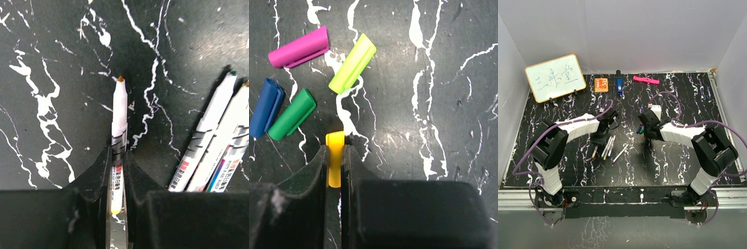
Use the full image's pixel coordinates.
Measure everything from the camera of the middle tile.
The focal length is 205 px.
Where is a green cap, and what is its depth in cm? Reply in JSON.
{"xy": [292, 121], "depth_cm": 14.3}
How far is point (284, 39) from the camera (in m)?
0.138
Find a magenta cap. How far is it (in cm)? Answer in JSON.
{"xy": [298, 47], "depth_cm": 12.9}
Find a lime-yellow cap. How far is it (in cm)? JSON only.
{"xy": [352, 62], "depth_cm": 13.1}
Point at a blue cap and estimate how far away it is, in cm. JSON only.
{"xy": [266, 107], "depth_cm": 13.9}
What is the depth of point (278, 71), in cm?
14.3
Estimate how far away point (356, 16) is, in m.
0.134
